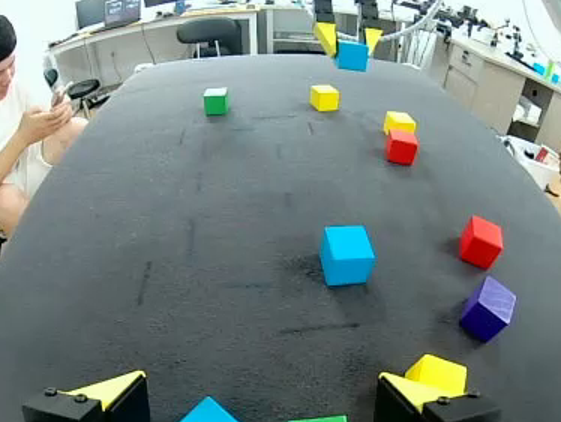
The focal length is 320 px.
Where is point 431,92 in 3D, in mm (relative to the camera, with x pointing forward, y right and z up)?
(566, 307, 253)

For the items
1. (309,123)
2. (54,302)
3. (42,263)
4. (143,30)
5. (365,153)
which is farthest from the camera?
(143,30)

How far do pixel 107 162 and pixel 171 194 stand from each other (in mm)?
124

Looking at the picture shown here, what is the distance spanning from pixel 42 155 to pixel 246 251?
1122 mm

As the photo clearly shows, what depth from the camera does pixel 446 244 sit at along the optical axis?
10.13 inches

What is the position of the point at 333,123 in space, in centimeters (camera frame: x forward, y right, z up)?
(41.2, 7.2, 11.8)

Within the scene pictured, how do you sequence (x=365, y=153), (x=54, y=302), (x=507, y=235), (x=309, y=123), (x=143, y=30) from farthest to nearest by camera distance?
(x=143, y=30)
(x=309, y=123)
(x=365, y=153)
(x=507, y=235)
(x=54, y=302)

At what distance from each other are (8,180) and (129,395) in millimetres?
1081

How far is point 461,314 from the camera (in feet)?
0.67

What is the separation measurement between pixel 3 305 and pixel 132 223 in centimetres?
14.8

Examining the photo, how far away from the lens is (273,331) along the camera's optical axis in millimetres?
193

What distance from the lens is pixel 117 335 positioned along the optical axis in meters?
0.18

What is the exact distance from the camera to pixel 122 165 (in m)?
0.34

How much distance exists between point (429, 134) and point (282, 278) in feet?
1.09

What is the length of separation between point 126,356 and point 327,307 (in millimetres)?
141

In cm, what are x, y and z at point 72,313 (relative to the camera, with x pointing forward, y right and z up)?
(19.2, -15.7, -7.2)

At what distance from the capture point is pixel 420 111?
476 mm

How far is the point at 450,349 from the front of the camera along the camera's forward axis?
0.599 ft

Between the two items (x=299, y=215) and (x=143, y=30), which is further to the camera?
(x=143, y=30)

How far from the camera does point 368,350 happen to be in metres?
0.18

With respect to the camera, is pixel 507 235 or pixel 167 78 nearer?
pixel 507 235

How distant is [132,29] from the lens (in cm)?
192.1

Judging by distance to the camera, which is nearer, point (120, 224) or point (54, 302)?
point (54, 302)
